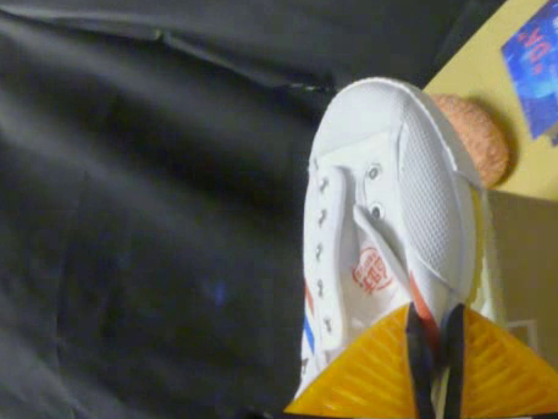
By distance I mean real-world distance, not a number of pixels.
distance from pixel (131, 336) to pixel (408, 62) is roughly 81.1 cm
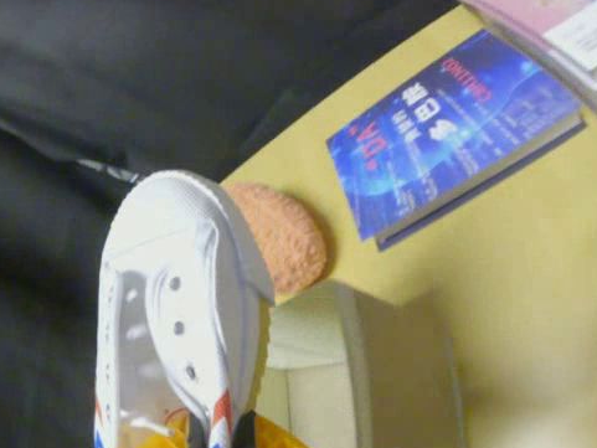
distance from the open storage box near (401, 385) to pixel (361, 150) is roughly 30.8 cm
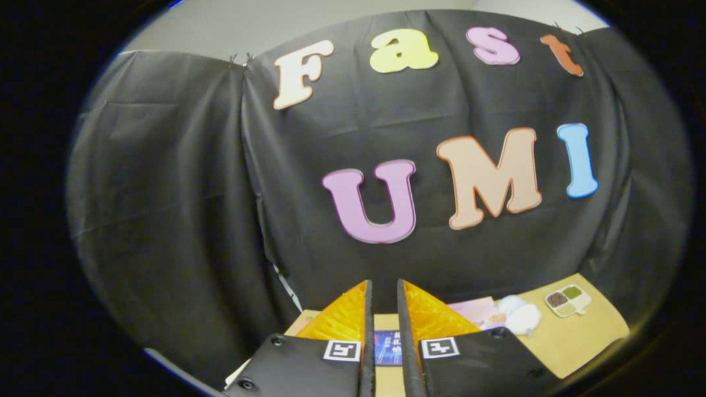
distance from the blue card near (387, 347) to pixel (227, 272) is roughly 61.5 cm
